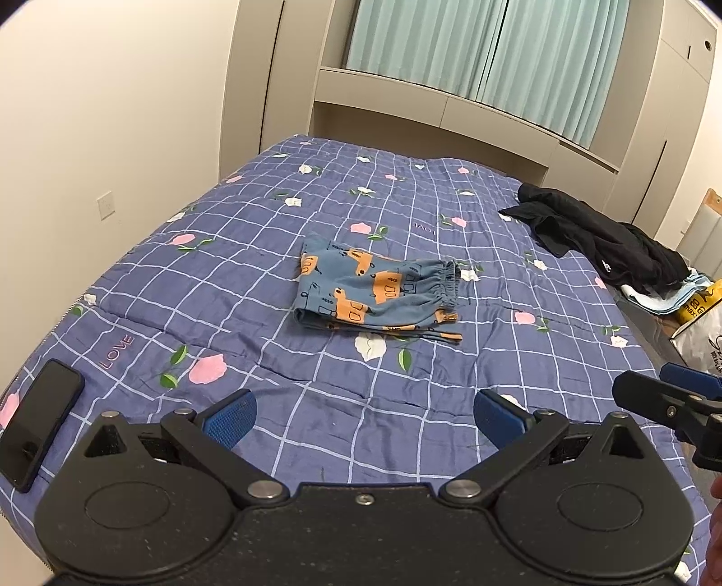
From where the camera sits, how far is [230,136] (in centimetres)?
173.2

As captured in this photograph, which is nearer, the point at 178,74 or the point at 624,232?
the point at 624,232

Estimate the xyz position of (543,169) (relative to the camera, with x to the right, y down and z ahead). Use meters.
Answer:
(1.057, -0.818, 1.642)

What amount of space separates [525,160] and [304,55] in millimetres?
1373

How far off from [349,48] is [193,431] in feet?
7.744

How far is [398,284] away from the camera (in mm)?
499

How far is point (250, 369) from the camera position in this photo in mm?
357

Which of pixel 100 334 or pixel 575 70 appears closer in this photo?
pixel 100 334

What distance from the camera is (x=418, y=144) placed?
1.778 metres

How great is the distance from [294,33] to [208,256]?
1615 mm

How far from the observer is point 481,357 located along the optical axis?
1.428 feet

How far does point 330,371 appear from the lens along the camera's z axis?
378 mm

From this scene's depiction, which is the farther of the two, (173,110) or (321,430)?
(173,110)

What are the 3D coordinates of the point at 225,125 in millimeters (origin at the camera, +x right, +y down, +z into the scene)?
(-825, -1106, 1689)

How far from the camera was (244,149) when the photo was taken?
178.0cm

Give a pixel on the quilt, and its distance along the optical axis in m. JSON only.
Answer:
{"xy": [315, 225], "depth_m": 0.644}

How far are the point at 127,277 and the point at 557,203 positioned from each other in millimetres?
1186

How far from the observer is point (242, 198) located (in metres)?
0.684
